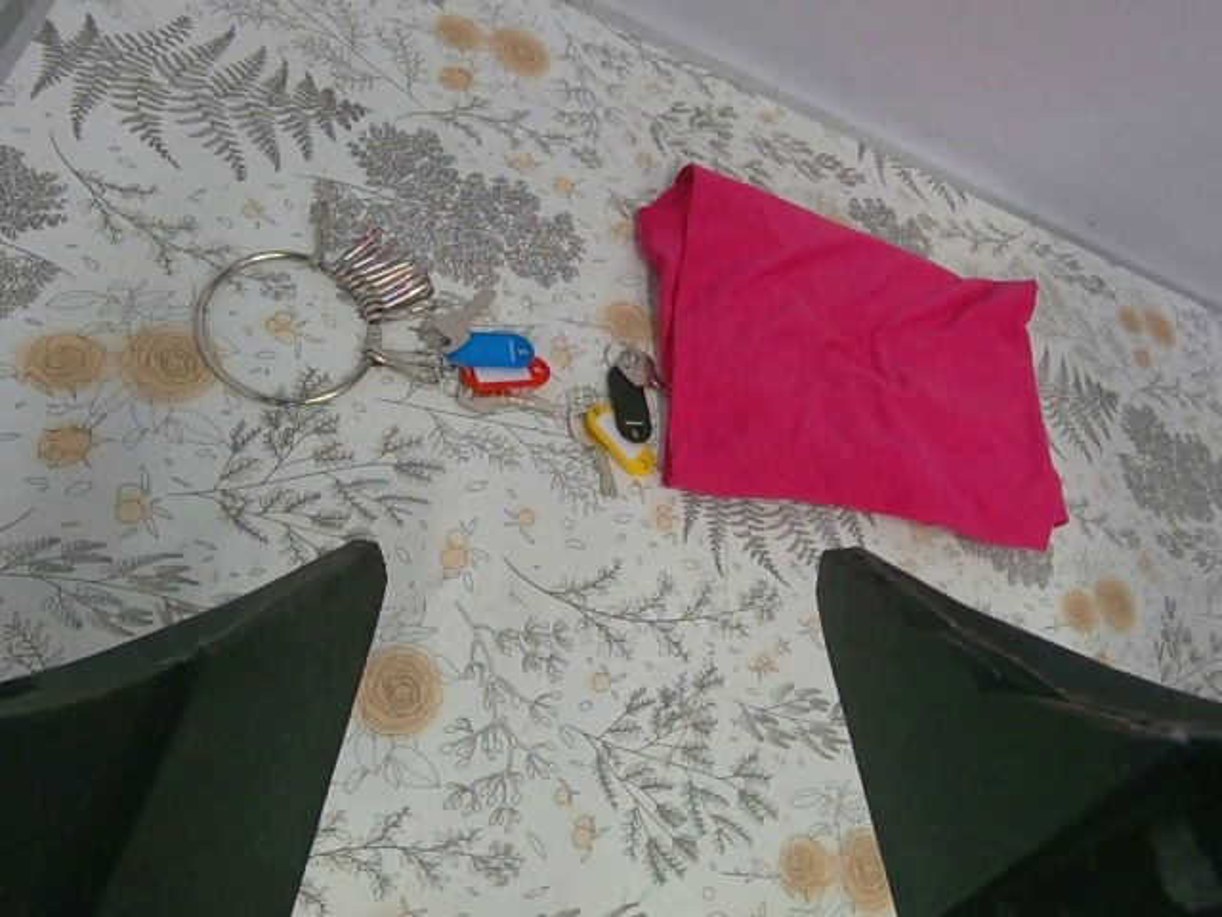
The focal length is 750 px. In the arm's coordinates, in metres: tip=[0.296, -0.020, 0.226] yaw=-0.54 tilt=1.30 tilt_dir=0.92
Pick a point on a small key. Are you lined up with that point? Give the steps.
Small key: pixel (579, 430)
Going straight down, the gripper lands at: (422, 683)
Gap right in the image ~ 0.071 m
Gap up in the image ~ 0.137 m
Image right, in the arm's axes = (cos(yaw), sin(yaw)) = (cos(-0.54), sin(-0.54)) = (0.858, -0.514)
Image up, in the arm's axes = (-sin(yaw), cos(yaw)) = (0.514, 0.858)
Move = gap right * image right + gap up * image up = 0.071 * (0.858, -0.514) + 0.137 * (0.514, 0.858) = (0.131, 0.081) m
New position = tip + move = (0.296, -0.020) + (0.131, 0.081) = (0.427, 0.061) m
Distance to move = sqrt(0.131**2 + 0.081**2) = 0.154 m
Lined up (within 0.02 m)? 0.154 >= 0.02, so no
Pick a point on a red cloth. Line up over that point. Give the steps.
Red cloth: pixel (842, 373)
Going straight down, the gripper lands at: (422, 683)
Gap right in the image ~ 0.240 m
Gap up in the image ~ 0.199 m
Image right, in the arm's axes = (cos(yaw), sin(yaw)) = (cos(-0.54), sin(-0.54)) = (0.858, -0.514)
Image up, in the arm's axes = (-sin(yaw), cos(yaw)) = (0.514, 0.858)
Move = gap right * image right + gap up * image up = 0.240 * (0.858, -0.514) + 0.199 * (0.514, 0.858) = (0.308, 0.047) m
New position = tip + move = (0.296, -0.020) + (0.308, 0.047) = (0.604, 0.027) m
Distance to move = sqrt(0.308**2 + 0.047**2) = 0.312 m
Lined up to begin with (within 0.02 m)? 0.312 >= 0.02, so no
